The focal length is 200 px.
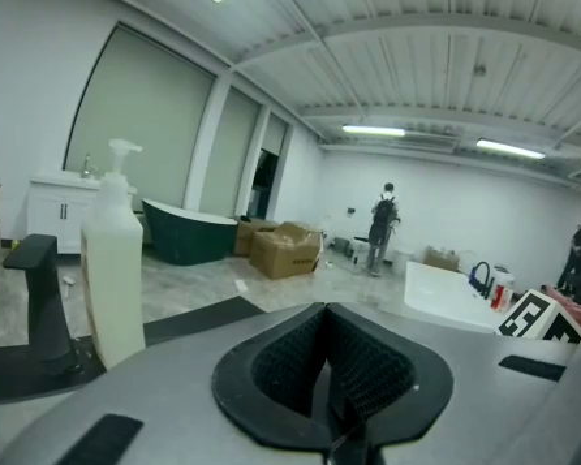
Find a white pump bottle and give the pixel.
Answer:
(113,267)

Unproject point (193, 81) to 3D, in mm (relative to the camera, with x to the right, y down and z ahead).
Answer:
(-1459, -2072, 2231)

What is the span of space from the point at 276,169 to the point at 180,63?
103.77 inches

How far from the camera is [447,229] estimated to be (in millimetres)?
3351

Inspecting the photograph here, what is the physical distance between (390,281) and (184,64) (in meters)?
4.59

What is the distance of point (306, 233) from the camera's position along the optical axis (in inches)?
104.73

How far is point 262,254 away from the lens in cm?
258.2

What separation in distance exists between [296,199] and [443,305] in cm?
381.5

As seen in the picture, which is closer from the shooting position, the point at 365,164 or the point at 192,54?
the point at 192,54

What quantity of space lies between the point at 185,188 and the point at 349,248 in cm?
344.5

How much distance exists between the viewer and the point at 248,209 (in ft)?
13.55

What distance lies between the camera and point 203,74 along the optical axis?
229.2 cm

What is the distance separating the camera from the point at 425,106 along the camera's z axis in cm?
224.8

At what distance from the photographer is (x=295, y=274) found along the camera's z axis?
2.68 metres

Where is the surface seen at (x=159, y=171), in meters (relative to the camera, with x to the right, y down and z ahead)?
(-1.758, -0.760, 2.353)

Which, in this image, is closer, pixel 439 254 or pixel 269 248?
pixel 269 248

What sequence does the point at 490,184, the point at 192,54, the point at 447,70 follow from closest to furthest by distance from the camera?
1. the point at 447,70
2. the point at 192,54
3. the point at 490,184

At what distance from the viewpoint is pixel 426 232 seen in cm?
360.3

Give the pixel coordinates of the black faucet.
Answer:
[39, 293]
